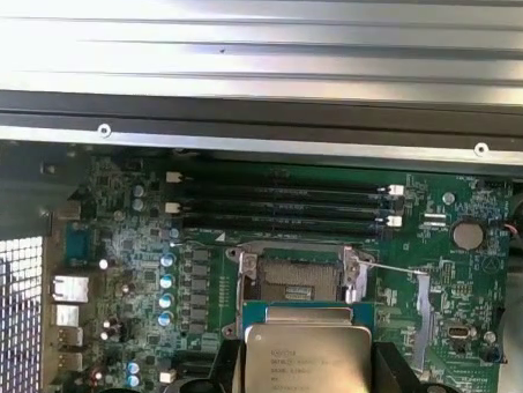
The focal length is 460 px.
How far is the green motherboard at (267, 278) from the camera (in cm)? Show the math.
Real span ≈ 28.3 cm
Edge pixels: (93, 275), (504, 284)
Span in the image = √((504 − 93)² + (284 − 275)²) = 411 px
Depth = focal length × real span / span in the image = 460 × 28.3 / 411 = 31.7 cm
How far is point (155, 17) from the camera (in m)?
0.338
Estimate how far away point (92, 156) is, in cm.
32.1
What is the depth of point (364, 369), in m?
0.139
